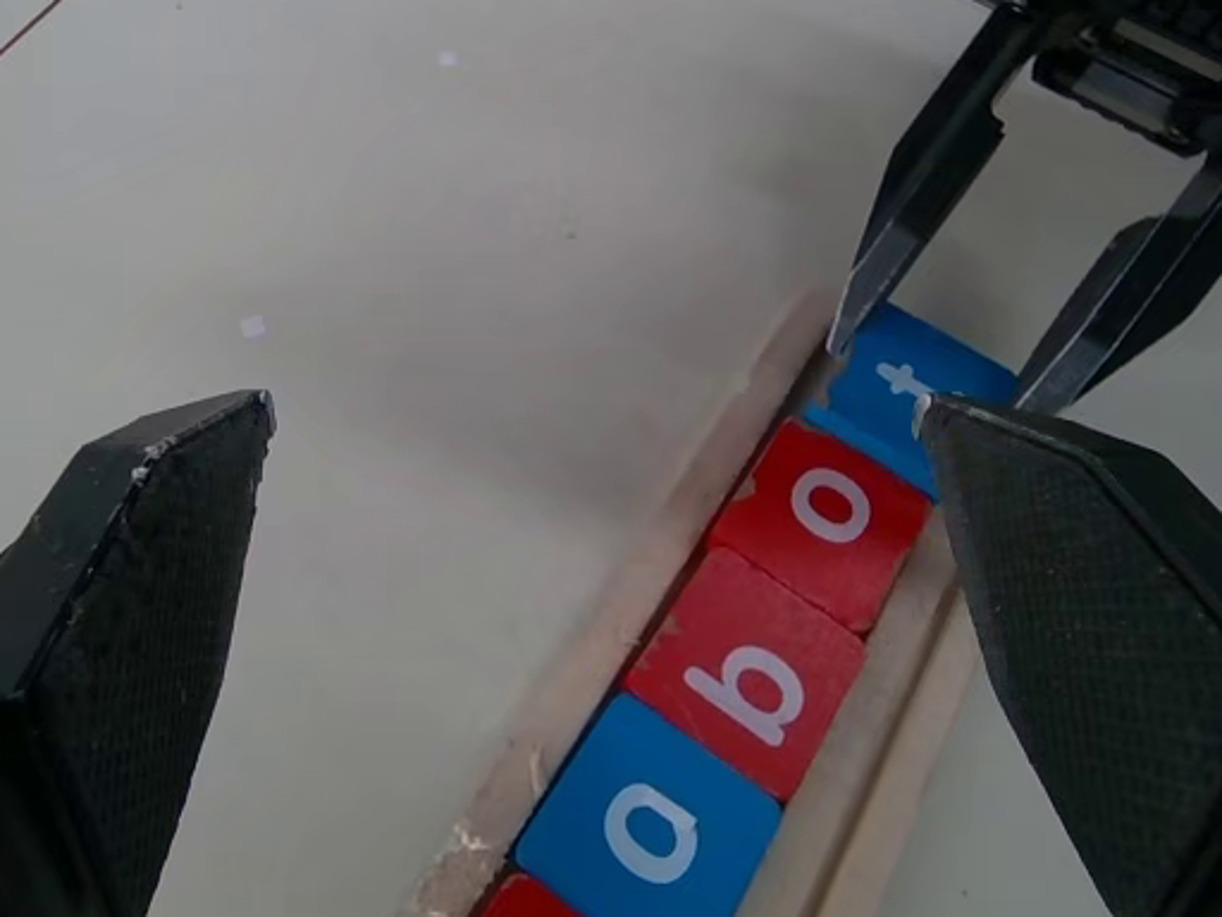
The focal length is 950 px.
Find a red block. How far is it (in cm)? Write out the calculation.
Location: (745, 665)
Edge pixels: (668, 614), (827, 725)
Span in the image = sqrt((827 - 668)^2 + (725 - 614)^2) = 194 px
True span ≈ 3.1 cm
Distance from the camera = focal length * true span / span in the image = 950 * 3.1 / 194 = 15.2 cm
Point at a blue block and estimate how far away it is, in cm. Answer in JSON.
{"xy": [905, 359], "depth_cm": 18.7}
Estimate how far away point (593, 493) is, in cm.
17.9
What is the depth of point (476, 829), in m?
0.144
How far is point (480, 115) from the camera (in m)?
0.223
